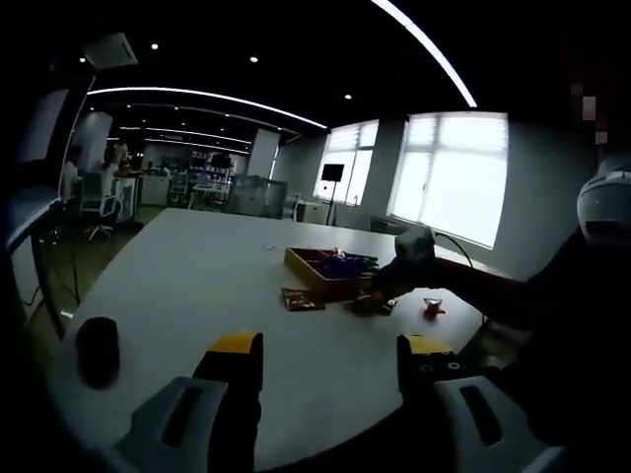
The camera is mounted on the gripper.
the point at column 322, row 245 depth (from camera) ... 87 cm
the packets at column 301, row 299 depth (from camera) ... 37 cm
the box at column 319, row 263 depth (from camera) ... 48 cm
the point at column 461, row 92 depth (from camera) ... 150 cm
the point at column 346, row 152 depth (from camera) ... 409 cm
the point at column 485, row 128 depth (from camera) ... 181 cm
